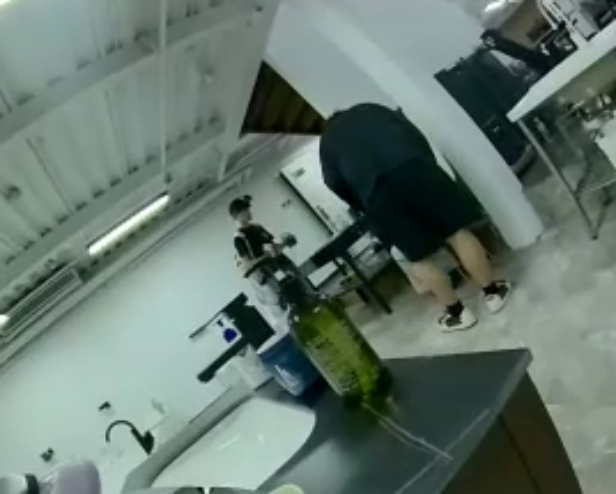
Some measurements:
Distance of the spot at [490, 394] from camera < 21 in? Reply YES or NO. YES
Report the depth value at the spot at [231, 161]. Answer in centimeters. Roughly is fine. 470 cm
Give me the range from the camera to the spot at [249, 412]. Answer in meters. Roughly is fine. 0.59 m
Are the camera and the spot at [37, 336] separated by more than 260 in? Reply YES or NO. NO
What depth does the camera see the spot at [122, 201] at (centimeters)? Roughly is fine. 344 cm
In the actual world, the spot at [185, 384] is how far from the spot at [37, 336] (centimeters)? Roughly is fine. 202 cm
